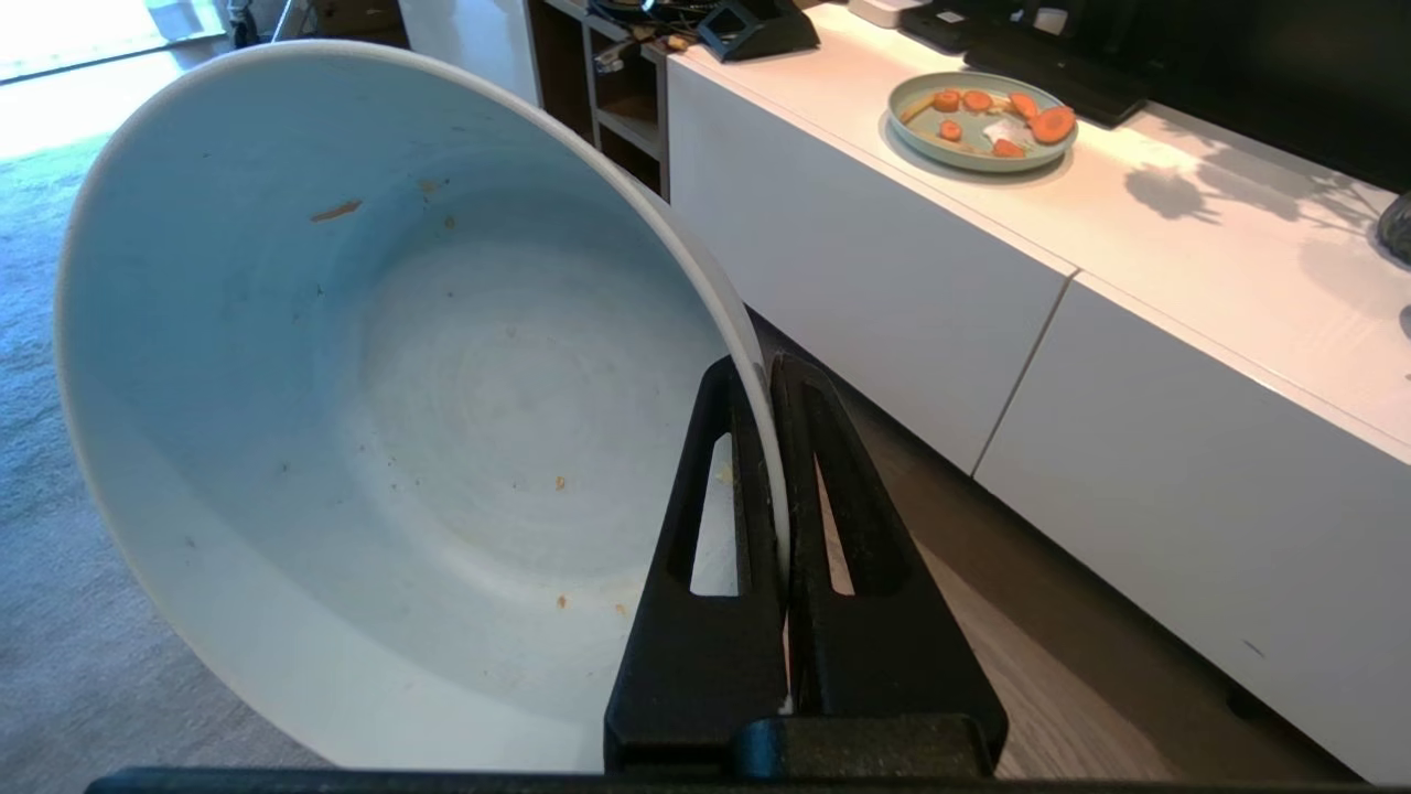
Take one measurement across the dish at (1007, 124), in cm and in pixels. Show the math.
Actual span ≈ 18.6 cm
Edge pixels: (888, 112), (1076, 131)
Span in pixels = √((1076 − 888)² + (131 − 112)²) = 189 px
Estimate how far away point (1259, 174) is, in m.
0.725
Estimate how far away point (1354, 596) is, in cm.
54.5
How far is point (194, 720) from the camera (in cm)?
73.7
